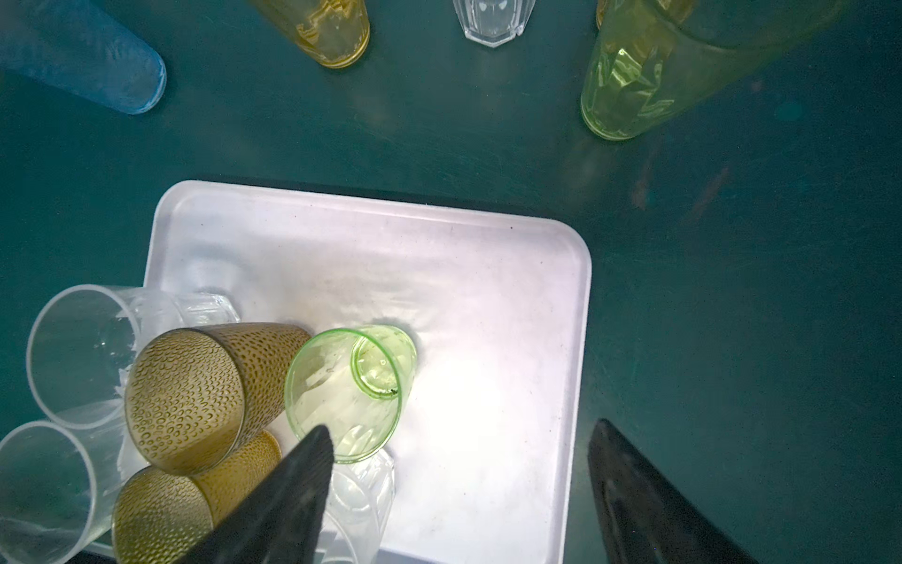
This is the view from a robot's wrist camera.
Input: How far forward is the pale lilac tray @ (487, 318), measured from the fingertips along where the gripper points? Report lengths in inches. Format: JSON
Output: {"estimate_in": 5.8}
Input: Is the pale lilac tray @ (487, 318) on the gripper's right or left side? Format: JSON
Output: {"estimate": "right"}
